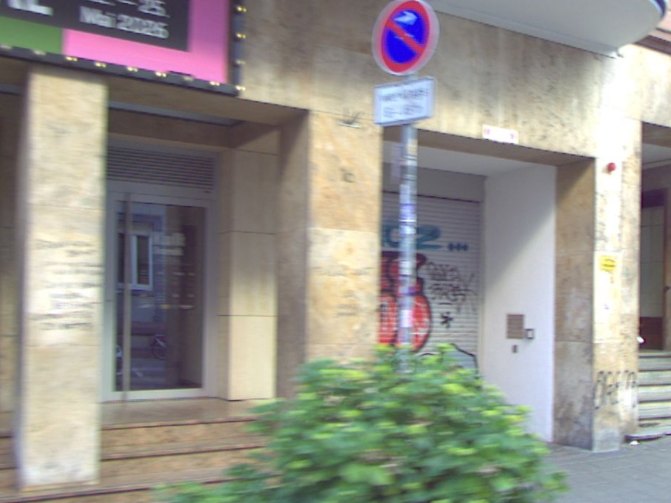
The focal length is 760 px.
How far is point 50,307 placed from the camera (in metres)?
5.26

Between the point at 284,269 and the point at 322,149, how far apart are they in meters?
1.01

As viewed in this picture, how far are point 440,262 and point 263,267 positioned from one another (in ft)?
7.64

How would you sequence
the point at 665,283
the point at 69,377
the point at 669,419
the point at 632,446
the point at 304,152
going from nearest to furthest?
the point at 69,377, the point at 304,152, the point at 632,446, the point at 669,419, the point at 665,283

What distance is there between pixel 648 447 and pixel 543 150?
3162mm

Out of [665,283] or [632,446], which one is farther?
[665,283]

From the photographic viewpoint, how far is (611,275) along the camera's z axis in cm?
795

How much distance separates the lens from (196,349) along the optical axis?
7.84 meters

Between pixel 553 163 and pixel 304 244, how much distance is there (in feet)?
11.3

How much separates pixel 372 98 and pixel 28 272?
8.49 ft

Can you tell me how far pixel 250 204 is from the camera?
7903mm

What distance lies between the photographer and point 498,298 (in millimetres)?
8950

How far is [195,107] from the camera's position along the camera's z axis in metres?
6.52

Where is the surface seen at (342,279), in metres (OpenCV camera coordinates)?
(0.06, 0.22, 6.37)

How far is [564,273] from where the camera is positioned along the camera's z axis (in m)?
8.08

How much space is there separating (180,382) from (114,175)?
6.86 feet

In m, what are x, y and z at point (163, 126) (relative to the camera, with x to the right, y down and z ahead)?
(-1.65, -1.15, 7.46)

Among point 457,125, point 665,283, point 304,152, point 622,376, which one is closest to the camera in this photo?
point 304,152

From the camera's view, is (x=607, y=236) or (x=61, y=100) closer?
(x=61, y=100)

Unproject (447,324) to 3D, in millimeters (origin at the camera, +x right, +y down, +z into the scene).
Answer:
(1374, 855, 9180)

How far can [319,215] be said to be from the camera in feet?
20.8

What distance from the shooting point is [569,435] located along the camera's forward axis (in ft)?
26.0

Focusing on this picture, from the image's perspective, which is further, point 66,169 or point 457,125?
point 457,125
